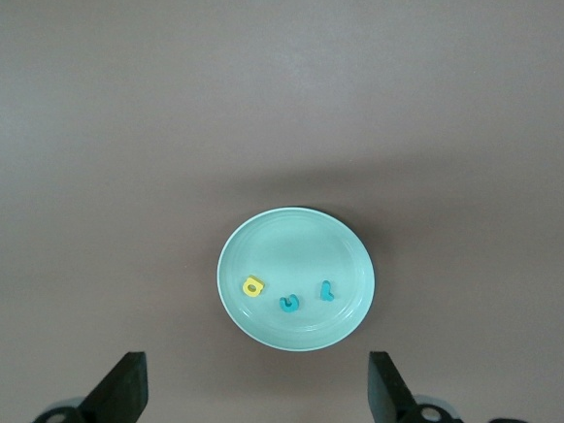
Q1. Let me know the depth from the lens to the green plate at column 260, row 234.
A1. 18.8 inches

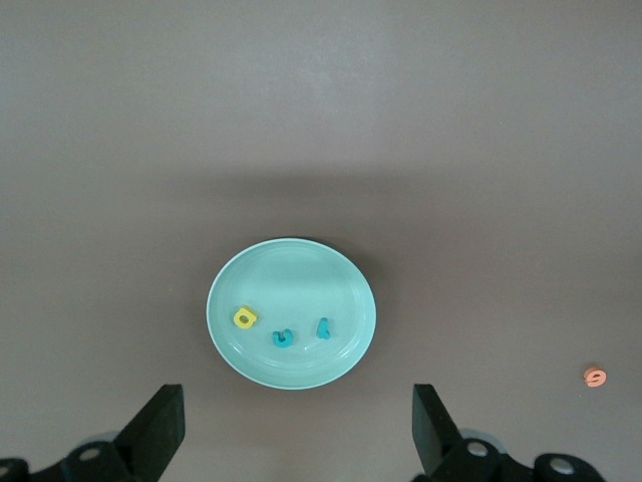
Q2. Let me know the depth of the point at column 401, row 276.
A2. 18.4 inches

